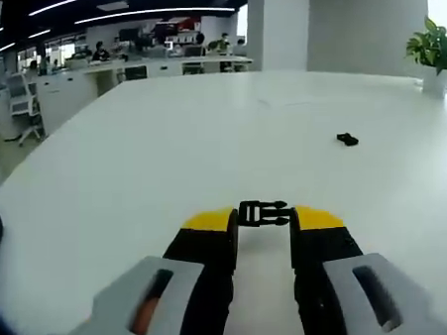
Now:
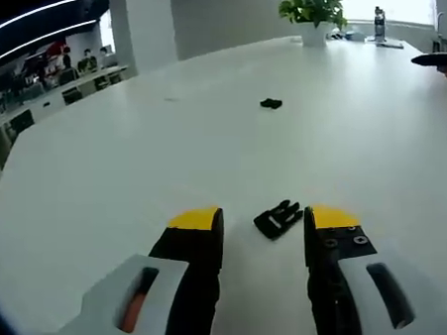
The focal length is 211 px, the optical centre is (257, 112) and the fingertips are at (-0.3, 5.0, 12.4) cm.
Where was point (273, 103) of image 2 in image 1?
[348, 139]
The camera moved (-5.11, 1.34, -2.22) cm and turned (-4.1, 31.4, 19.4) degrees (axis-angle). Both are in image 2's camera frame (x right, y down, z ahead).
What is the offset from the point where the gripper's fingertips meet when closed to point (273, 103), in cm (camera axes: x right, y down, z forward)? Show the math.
Same point in image 1: (348, 139)
Lens distortion: too large to triangulate
Estimated depth ≈ 31.1 cm
Right of the camera = (x − centre x) × depth / focal length = (273 − 257) × 31.1 / 211 = 2.4 cm
Down from the camera = (y − centre y) × depth / focal length = (103 − 112) × 31.1 / 211 = -1.3 cm
Offset = (right, down, depth) − fingertips = (2.4, -1.3, 31.1) − (-0.3, 5.0, 12.4) = (2.7, -6.3, 18.7) cm
Between the fingers? no
